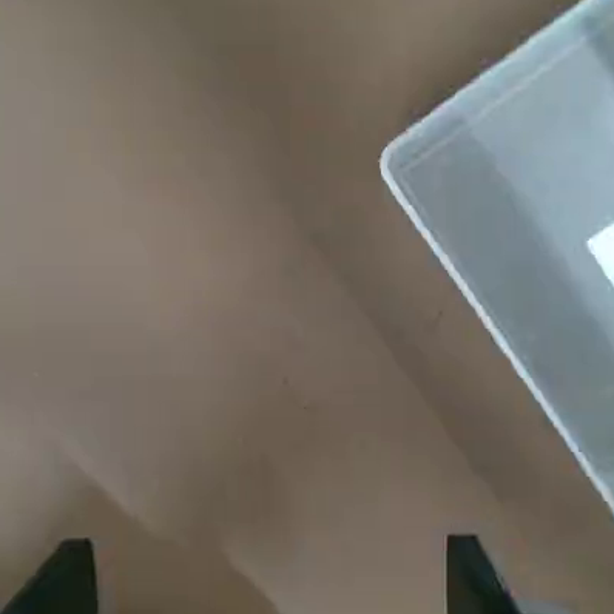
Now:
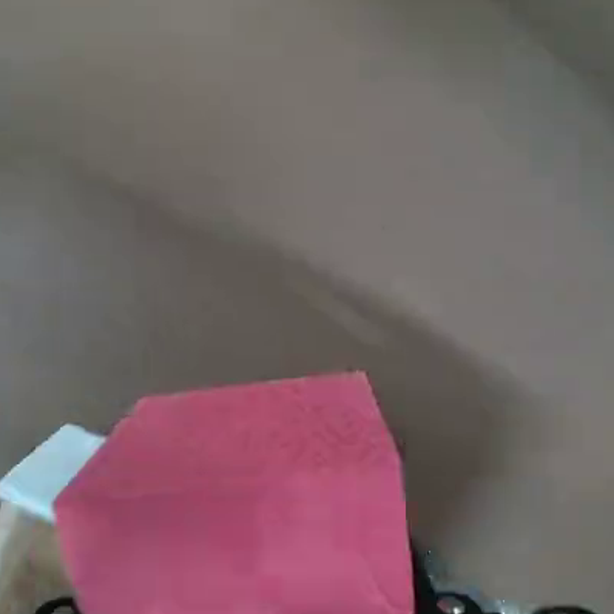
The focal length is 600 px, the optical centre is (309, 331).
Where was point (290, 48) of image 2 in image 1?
[230, 348]
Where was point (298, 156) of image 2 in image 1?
[217, 428]
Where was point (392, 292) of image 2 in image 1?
[269, 548]
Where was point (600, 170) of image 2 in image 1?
[456, 503]
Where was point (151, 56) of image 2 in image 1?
[118, 322]
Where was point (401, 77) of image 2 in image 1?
[313, 393]
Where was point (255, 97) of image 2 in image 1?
[193, 376]
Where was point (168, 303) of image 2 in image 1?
[86, 507]
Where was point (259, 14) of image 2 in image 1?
[211, 316]
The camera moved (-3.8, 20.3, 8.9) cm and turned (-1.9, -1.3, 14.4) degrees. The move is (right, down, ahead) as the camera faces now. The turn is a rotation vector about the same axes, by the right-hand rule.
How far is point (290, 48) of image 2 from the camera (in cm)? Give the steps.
Same point in image 1: (230, 348)
Lens distortion: small
Without the rotation = (230, 348) rotated by (1.9, 1.3, -14.4) degrees = (248, 346)
Disparity in y = 346 − 48 = 298 px
Pixels from centre = 346 − 331 = 15 px
Depth = (focal length × move down − pixels from centre × move ahead) / disparity = (600 × 20.3 − 15 × 8.9) / 298 = (12180 − 133.5) / 298 = 12046.5 / 298 = 40.4 cm
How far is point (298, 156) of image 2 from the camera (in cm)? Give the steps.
Same point in image 1: (217, 428)
Lens distortion: small
Without the rotation = (217, 428) rotated by (1.9, 1.3, -14.4) degrees = (255, 426)
Disparity in y = 426 − 156 = 270 px
Pixels from centre = 426 − 331 = 95 px
Depth = (focal length × move down − pixels from centre × move ahead) / disparity = (600 × 20.3 − 95 × 8.9) / 270 = (12180 − 845.5) / 270 = 11334.5 / 270 = 42.0 cm
